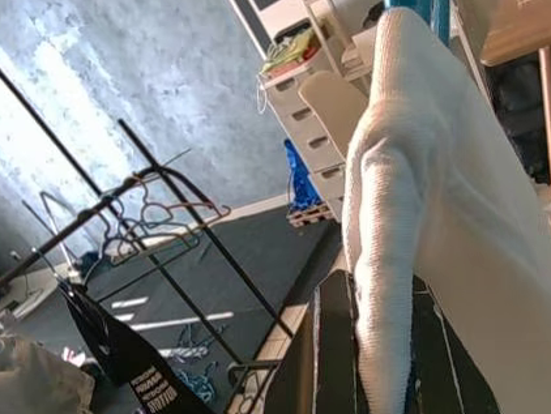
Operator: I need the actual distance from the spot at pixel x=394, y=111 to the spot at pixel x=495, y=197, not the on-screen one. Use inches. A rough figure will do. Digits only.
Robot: 2
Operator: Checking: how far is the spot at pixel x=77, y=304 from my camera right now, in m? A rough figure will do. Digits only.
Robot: 1.12
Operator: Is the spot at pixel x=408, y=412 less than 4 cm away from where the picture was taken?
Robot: No
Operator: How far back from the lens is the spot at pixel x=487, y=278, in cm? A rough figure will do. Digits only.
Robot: 11
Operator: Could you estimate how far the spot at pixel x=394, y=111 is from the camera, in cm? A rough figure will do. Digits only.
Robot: 9
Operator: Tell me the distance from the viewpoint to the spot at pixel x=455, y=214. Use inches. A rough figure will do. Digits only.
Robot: 5
